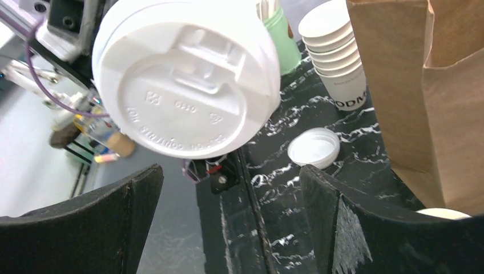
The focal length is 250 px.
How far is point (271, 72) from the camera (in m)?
0.105
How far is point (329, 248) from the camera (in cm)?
10.3
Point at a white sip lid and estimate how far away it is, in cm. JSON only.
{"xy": [313, 149], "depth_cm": 46.9}
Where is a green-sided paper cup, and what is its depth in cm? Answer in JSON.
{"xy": [276, 24], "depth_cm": 57.6}
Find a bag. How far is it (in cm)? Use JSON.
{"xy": [419, 36], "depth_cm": 16.7}
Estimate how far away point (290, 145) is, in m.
0.489
